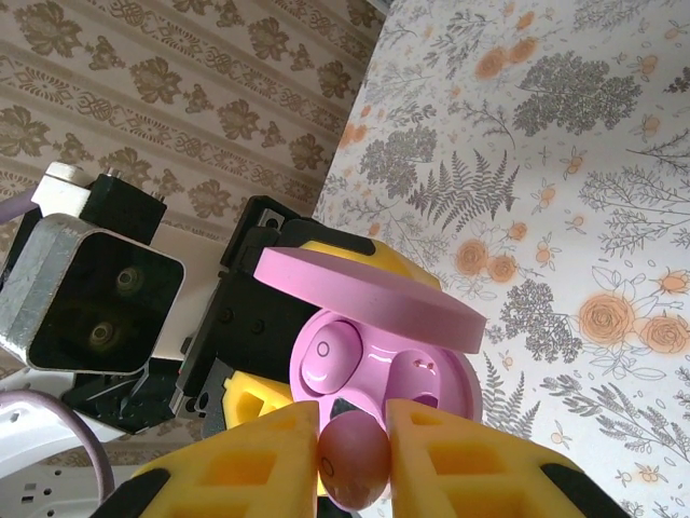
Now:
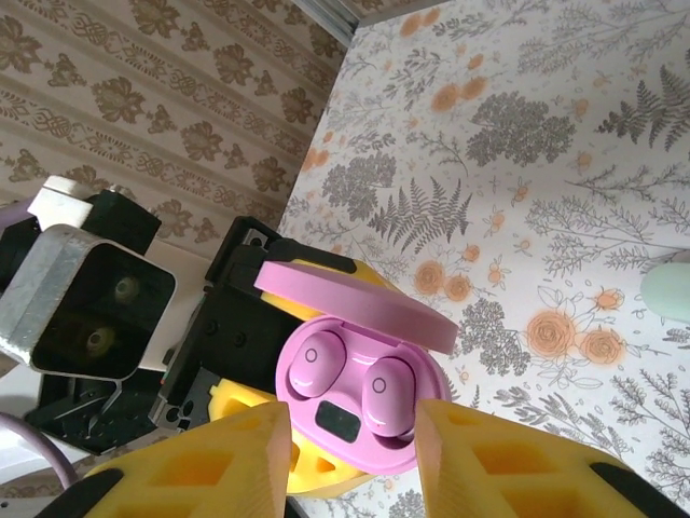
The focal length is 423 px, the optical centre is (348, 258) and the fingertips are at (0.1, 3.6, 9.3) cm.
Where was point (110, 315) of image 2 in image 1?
[114, 307]
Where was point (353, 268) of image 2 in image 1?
[371, 250]
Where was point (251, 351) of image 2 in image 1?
[272, 338]
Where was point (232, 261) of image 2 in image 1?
[245, 245]
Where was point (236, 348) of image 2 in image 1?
[255, 335]
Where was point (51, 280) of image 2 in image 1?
[45, 273]
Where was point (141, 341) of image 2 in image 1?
[151, 333]
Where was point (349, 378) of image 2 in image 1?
[365, 374]
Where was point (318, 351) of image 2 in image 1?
[330, 344]
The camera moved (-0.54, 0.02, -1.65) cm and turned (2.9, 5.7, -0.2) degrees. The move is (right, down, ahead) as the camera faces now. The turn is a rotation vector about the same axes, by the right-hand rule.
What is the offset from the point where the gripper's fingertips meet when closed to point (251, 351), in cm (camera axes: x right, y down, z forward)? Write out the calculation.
Match in image 1: (272, 338)
Lens distortion: small
Corrected for the turn = (272, 338) rotated by (-2.9, -5.7, 0.2) degrees = (226, 362)
Disparity in x = 226 - 251 = -25 px
Pixels from centre = 226 - 348 = -122 px
Depth = (focal length × move right - pixels from centre × move ahead) / disparity = (423 × (-0.54) - (-122) × (-1.65)) / (-25) = (-228.42 - 201.3) / (-25) = -429.72 / (-25) = 17.2 cm
Right of the camera = (x - centre x) × depth / focal length = (251 - 348) × 17.2 / 423 = -3.9 cm
Down from the camera = (y - centre y) × depth / focal length = (351 - 258) × 17.2 / 423 = 3.8 cm
Offset = (right, down, depth) - fingertips = (-3.9, 3.8, 17.2) - (0.1, 3.6, 9.3) = (-4.0, 0.2, 7.9) cm
Between the fingers? no
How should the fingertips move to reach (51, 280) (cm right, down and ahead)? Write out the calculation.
Match in image 1: (45, 273)
Lens distortion: small
Corrected for the turn = (45, 273) rotated by (-2.9, -5.7, 0.2) degrees = (-25, 295)
Disparity in x = -25 - 51 = -76 px
Pixels from centre = -25 - 348 = -373 px
Depth = (focal length × move right - pixels from centre × move ahead) / disparity = (423 × (-0.54) - (-373) × (-1.65)) / (-76) = (-228.42 - 615.45) / (-76) = -843.87 / (-76) = 11.1 cm
Right of the camera = (x - centre x) × depth / focal length = (51 - 348) × 11.1 / 423 = -7.8 cm
Down from the camera = (y - centre y) × depth / focal length = (280 - 258) × 11.1 / 423 = 0.6 cm
Offset = (right, down, depth) - fingertips = (-7.8, 0.6, 11.1) - (0.1, 3.6, 9.3) = (-7.9, -3.0, 1.8) cm
Between the fingers? no
